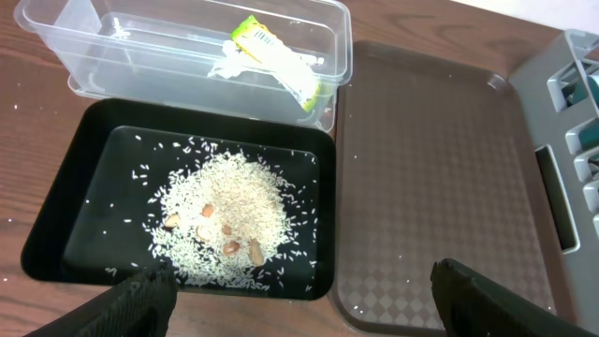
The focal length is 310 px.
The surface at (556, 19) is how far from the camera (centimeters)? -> 60.9cm
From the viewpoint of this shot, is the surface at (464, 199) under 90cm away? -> yes
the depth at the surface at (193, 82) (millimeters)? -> 332mm
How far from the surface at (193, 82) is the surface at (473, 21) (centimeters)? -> 54.3cm
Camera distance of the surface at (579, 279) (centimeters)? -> 35.6cm
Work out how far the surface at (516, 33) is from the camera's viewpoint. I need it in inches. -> 23.1in
